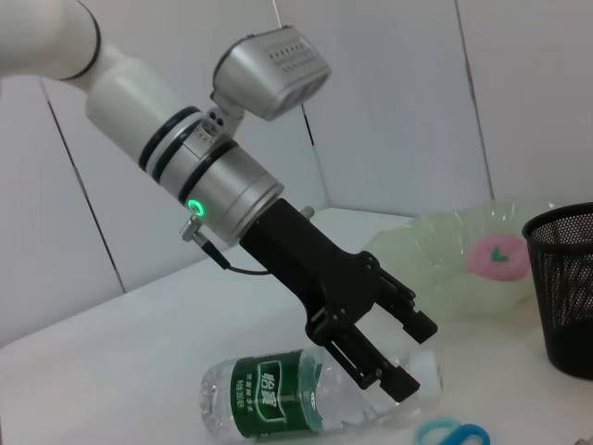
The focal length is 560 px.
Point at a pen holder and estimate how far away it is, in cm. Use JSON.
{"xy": [571, 305], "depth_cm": 38.3}
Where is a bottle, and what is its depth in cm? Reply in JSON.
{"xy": [297, 391], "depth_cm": 39.8}
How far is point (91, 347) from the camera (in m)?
0.711
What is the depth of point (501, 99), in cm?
64.8
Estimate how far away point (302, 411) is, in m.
0.397
